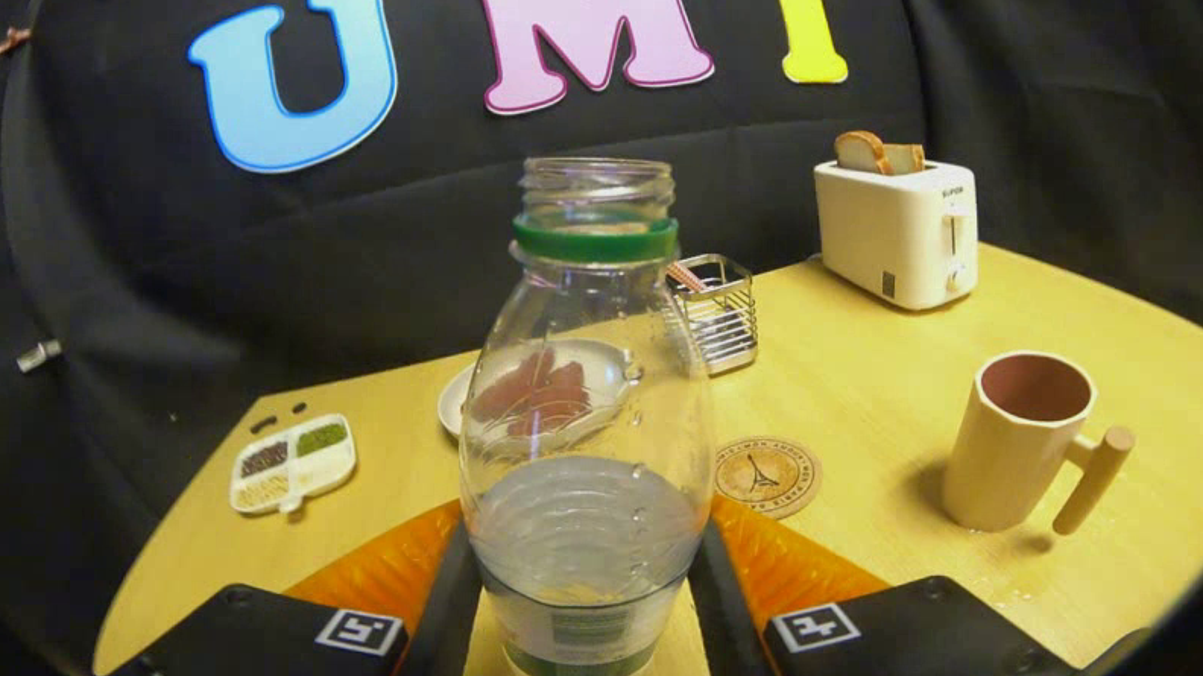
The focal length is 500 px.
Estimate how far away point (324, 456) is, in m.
0.419
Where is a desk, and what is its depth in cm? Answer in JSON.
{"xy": [899, 368], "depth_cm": 39.2}
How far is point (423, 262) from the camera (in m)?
0.637
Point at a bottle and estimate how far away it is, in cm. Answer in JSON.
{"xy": [587, 444], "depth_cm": 8.9}
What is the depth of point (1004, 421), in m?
0.179
